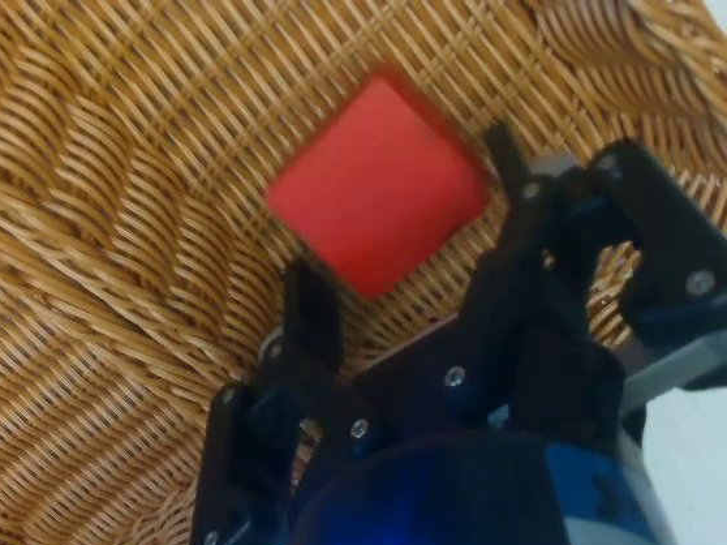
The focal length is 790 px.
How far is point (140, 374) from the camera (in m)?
0.283
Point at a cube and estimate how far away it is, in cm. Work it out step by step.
Location: (378, 183)
Edges: (322, 127), (441, 246)
Span in pixels = sqrt((441 - 322)**2 + (246 - 127)**2) = 168 px
True span ~ 5.4 cm
Depth = focal length * true span / span in pixels = 790 * 5.4 / 168 = 25.4 cm
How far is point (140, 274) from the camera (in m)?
0.275
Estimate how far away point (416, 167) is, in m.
0.242
